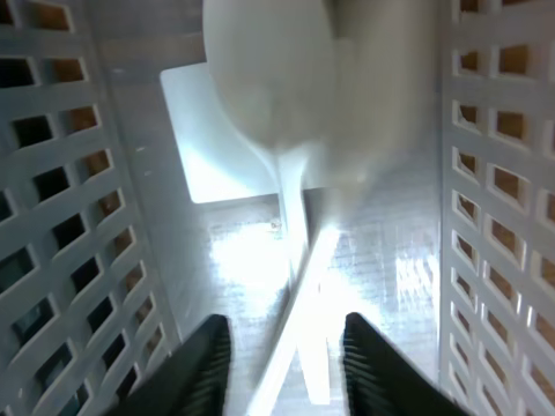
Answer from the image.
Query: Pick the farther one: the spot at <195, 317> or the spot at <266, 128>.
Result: The spot at <195, 317>
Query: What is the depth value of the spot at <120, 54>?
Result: Approx. 115 millimetres
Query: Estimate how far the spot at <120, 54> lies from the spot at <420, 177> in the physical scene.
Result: Approx. 104 millimetres
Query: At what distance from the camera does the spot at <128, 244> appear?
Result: Approx. 130 millimetres
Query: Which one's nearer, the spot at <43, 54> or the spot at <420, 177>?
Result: The spot at <43, 54>
